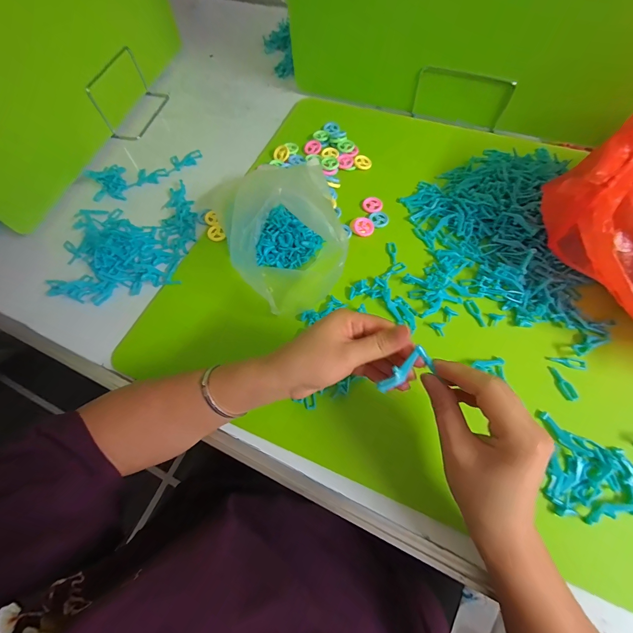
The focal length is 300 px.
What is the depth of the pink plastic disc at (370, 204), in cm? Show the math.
Edges: (361, 205), (383, 205)
Physical size ≈ 3.4 cm
Apparent size = 383 - 361 = 22 px
Depth = focal length * physical size / apparent size = 300 * 3.4 / 22 = 46.4 cm
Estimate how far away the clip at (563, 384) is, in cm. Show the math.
Edges: (547, 366), (576, 400)
Physical size ≈ 5.1 cm
Apparent size = sqrt((576 - 547)^2 + (400 - 366)^2) = 45 px
Depth = focal length * physical size / apparent size = 300 * 5.1 / 45 = 34.0 cm
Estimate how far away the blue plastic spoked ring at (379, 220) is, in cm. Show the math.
Edges: (368, 218), (388, 218)
Physical size ≈ 3.0 cm
Apparent size = 388 - 368 = 20 px
Depth = focal length * physical size / apparent size = 300 * 3.0 / 20 = 45.0 cm
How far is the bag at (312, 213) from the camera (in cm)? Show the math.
Edges: (284, 167), (284, 316)
Physical size ≈ 18.0 cm
Apparent size = 316 - 167 = 149 px
Depth = focal length * physical size / apparent size = 300 * 18.0 / 149 = 36.2 cm
